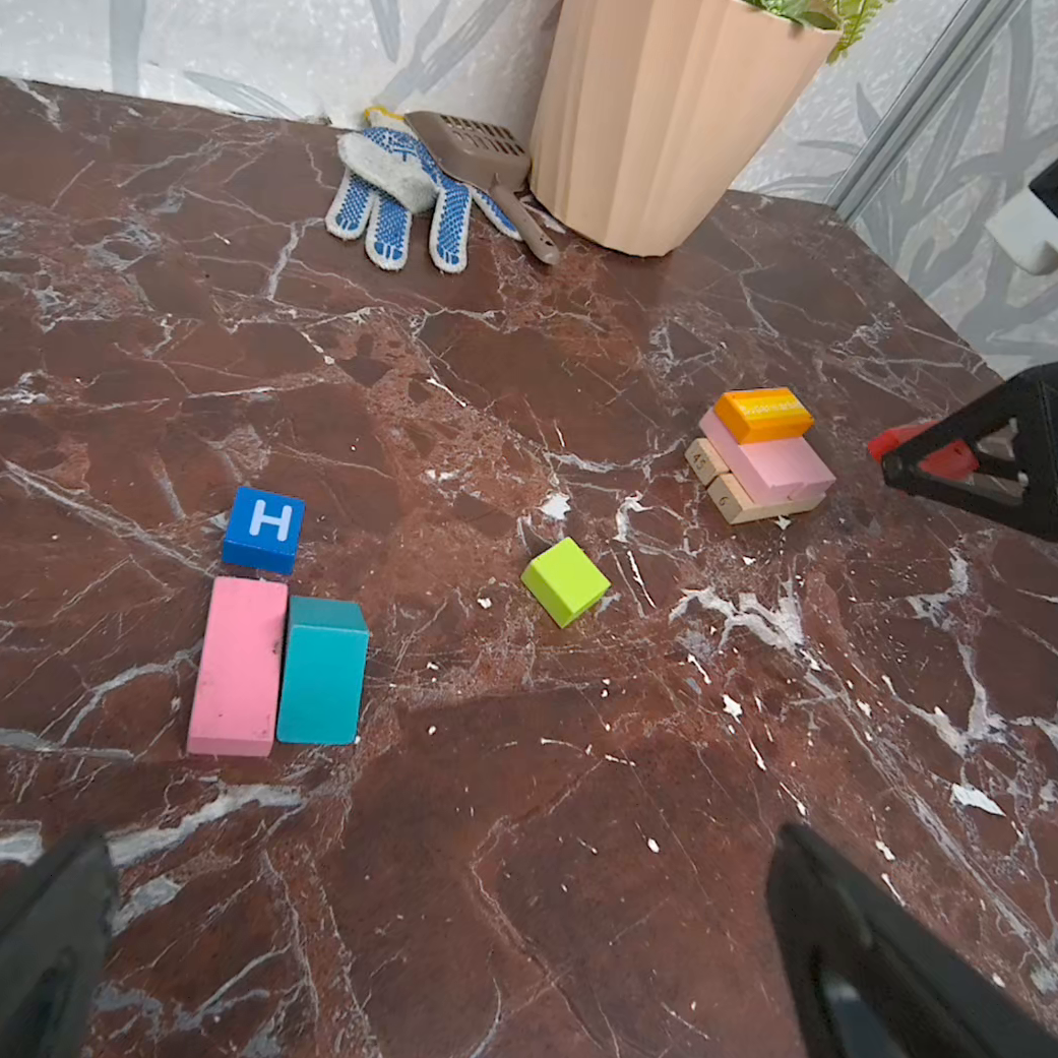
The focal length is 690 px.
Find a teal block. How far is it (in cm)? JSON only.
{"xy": [324, 673], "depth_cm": 25.9}
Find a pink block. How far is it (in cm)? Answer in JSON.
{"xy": [238, 668], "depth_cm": 25.4}
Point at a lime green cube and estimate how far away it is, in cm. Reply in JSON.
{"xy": [565, 581], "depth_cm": 32.3}
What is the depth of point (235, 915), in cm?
22.0
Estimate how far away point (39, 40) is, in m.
0.49
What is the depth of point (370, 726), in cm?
27.0
